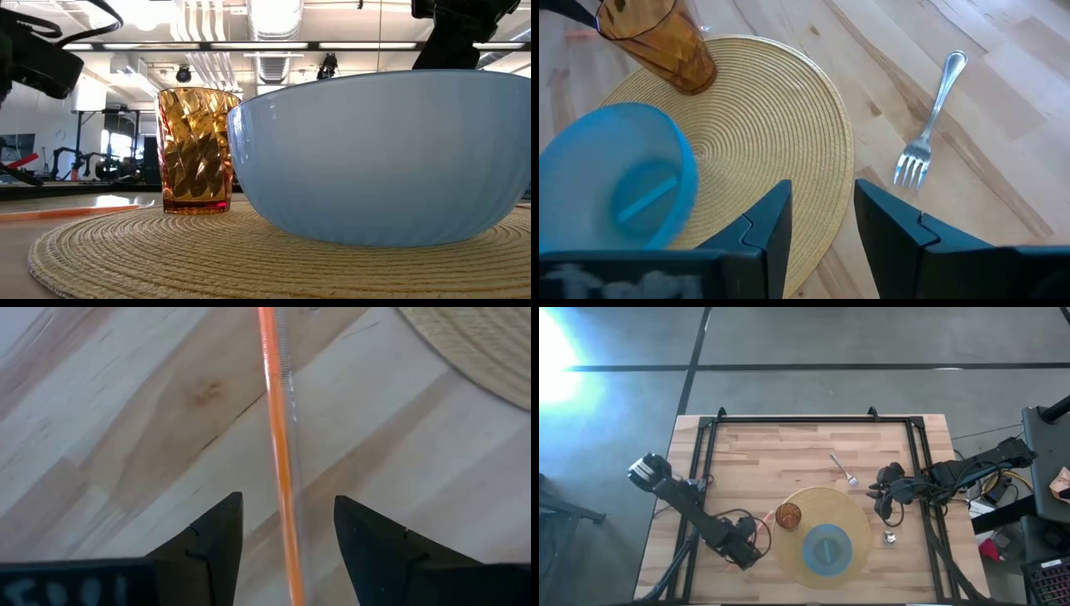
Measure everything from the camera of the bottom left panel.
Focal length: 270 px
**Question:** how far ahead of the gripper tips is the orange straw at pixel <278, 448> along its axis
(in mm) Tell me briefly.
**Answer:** About 23 millimetres along the axis.

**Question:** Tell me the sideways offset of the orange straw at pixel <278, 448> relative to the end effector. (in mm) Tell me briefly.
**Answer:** Roughly 5 millimetres left for the orange straw at pixel <278, 448>.

